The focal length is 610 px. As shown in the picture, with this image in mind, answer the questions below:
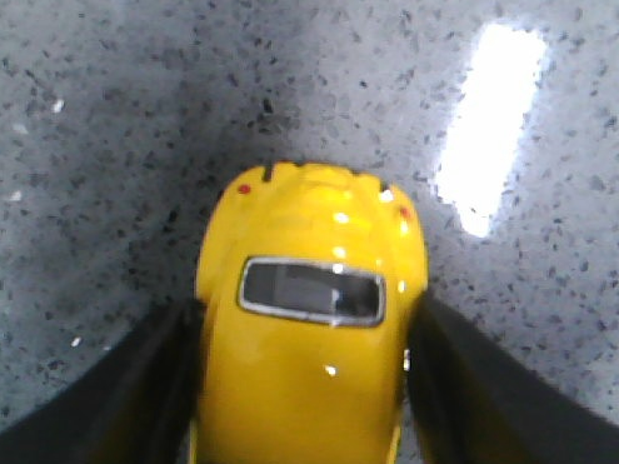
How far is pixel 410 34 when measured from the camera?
0.429ft

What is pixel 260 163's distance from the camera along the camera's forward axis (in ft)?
0.453

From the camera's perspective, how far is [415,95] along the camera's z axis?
133mm

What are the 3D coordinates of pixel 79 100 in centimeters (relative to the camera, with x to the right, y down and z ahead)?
(-5.2, -3.0, 13.8)

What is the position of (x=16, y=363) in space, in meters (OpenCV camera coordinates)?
(-0.072, 0.032, 0.152)

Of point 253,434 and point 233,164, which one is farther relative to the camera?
point 233,164

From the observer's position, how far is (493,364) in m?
0.093

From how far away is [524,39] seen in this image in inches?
5.10

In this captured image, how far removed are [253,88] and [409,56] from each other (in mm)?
35

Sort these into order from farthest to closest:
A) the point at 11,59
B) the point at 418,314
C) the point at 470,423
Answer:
the point at 11,59 → the point at 418,314 → the point at 470,423

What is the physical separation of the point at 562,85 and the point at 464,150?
0.079 ft

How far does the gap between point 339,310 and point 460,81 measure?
0.194 feet

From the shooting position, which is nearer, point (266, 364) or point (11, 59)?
point (266, 364)

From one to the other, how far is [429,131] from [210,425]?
2.96 inches

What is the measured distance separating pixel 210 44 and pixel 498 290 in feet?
0.278

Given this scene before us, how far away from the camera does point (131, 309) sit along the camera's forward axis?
0.147m

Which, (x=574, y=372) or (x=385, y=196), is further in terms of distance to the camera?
(x=574, y=372)

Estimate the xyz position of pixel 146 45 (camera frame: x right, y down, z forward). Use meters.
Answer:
(-0.036, -0.042, 0.135)

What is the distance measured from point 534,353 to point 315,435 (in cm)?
6.2

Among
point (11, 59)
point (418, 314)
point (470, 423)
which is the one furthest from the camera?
point (11, 59)

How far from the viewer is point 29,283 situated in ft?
0.483

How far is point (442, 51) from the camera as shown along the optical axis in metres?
0.131

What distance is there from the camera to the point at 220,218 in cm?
12.3
